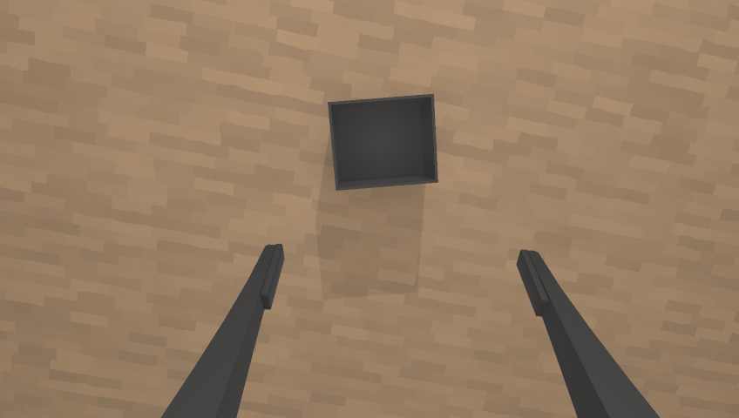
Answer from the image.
Prompt: Is it pixel [714, 403] or pixel [346, 27] that's closer to the camera? Use a full sentence.
Response: Checking pixel [714, 403] against pixel [346, 27], the one with less depth is pixel [346, 27].

Prompt: The bin at [383, 142] is how far from the camera? Answer in centimetres. Use a full sentence.
Response: The camera is separated from the bin at [383, 142] by 44.0 centimetres.

Prompt: Range to pixel [558, 399]? Answer in centimetres. Tell me briefly.
Response: The range from the camera to pixel [558, 399] is 50.0 centimetres.

Prompt: What's the z-distance of pixel [342, 28] from the camera? Answer in centimetres. Use a full sentence.
Response: In this image, the depth of pixel [342, 28] is roughly 42.3 centimetres.

Prompt: Roughly how far is the bin at [383, 142] from pixel [174, 106] in the actual scene? Answer in centimetres. Tell me briefly.
Response: Straight-line distance, the bin at [383, 142] to pixel [174, 106]: 22.2 centimetres.

Prompt: i need the depth for pixel [708, 57]
Answer in centimetres. Tell me briefly.
Response: Along the camera's viewing axis, pixel [708, 57] is 43.4 centimetres out.

Prompt: Estimate the distance from the camera to pixel [84, 16]. Answer in centimetres. Tell me briefly.
Response: The depth of pixel [84, 16] is 41.6 centimetres.

Prompt: is pixel [174, 106] further away than 30 centimetres from cam
Reply YES or NO.
Response: YES.

